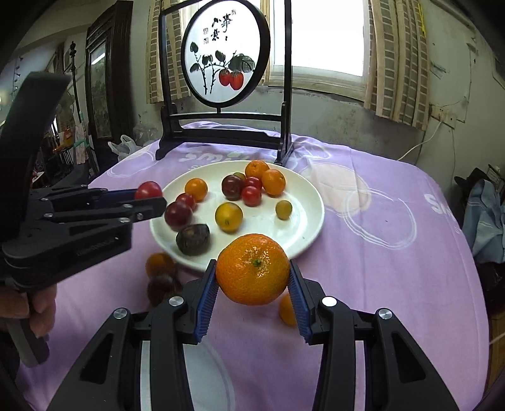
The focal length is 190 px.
If the two were slid sideways, each keeping its distance from the camera, until they overlapped in the picture, which of the large mandarin at (252, 269) or the small orange at (159, 264) would be partly hidden?
(1) the small orange (2) the large mandarin
-> 1
Which horizontal direction in the camera image points from the large mandarin at (252, 269) toward the small orange at (159, 264): left or right?
(1) right (2) left
-> 2
